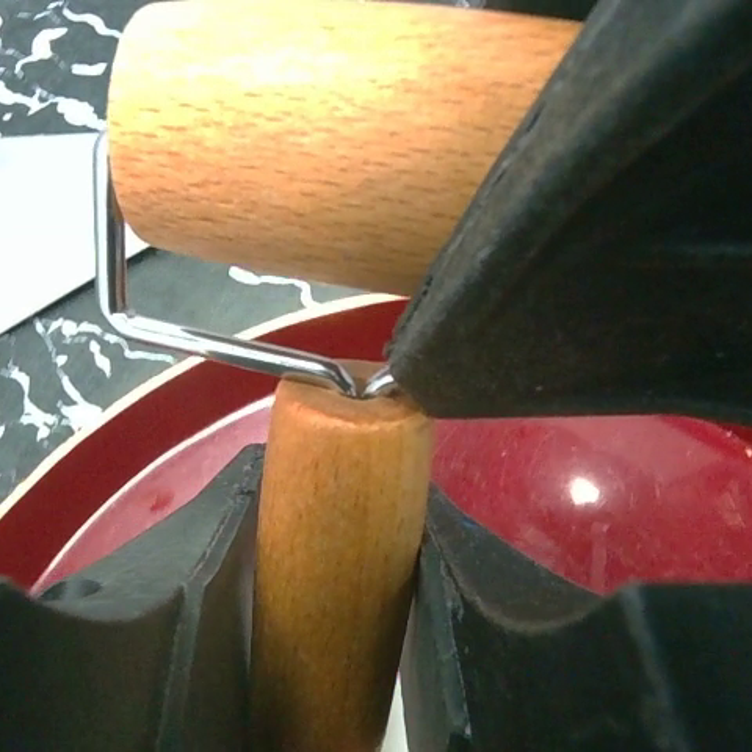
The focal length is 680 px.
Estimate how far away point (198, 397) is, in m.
0.18
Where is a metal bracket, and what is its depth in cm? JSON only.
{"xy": [279, 361], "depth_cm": 9.0}
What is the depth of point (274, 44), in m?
0.06
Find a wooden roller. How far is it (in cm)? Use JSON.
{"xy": [315, 118], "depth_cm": 6.3}
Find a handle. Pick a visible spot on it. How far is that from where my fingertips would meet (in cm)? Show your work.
Where the fingertips would meet: at (327, 464), depth ≈ 14.9 cm
Handle: at (343, 489), depth ≈ 8.1 cm
Ahead = object depth − fingertip depth = 8.1 − 14.9 = -6.8 cm
Right of the fingertips ≈ 0.3 cm
Down from the fingertips ≈ -0.5 cm
Distance = √(ahead² + right² + down²) = √((-6.8)² + 0.3² + (-0.5)²) = 6.8 cm
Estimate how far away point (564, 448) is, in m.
0.20
